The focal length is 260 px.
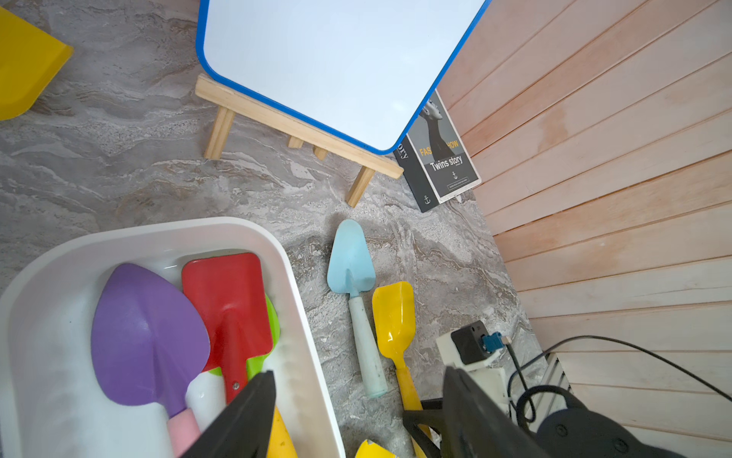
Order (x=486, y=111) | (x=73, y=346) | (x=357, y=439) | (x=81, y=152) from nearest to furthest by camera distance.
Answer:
(x=73, y=346) → (x=81, y=152) → (x=357, y=439) → (x=486, y=111)

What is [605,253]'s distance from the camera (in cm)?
49.1

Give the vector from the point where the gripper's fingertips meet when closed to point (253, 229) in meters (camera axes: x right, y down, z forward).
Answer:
(-0.091, -0.054, 0.126)

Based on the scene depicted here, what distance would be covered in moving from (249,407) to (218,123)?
0.827 ft

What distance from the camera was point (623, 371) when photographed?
51.3 cm

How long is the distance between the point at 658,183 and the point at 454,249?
0.341 m

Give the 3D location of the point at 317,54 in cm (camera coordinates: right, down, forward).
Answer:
(-3.6, -14.6, 22.2)

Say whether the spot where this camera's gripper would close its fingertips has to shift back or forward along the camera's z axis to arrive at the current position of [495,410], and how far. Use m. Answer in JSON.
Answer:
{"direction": "back", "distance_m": 0.025}

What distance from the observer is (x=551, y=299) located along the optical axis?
22.55 inches

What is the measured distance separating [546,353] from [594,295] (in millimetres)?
169

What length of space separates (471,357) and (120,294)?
0.302 m

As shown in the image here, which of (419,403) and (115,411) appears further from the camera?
(419,403)

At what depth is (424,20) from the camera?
222 mm

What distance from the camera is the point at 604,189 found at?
471mm

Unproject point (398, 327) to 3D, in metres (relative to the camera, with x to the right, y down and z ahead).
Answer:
(0.051, 0.113, 0.330)

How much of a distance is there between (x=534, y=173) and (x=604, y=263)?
0.677 ft

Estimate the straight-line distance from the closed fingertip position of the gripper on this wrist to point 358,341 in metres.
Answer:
0.209

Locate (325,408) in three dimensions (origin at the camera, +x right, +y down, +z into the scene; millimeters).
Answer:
(-28, 133, 210)

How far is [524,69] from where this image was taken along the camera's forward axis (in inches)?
20.00

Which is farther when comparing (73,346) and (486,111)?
(486,111)

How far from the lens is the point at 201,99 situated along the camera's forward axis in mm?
291

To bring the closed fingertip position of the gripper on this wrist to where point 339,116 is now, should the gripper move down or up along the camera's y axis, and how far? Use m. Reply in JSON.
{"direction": "up", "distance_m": 0.164}

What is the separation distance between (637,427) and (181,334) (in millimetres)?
827

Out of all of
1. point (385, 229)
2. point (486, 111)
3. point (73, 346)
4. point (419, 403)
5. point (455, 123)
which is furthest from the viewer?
point (455, 123)

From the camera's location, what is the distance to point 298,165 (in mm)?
339

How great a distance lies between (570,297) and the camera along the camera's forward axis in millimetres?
546
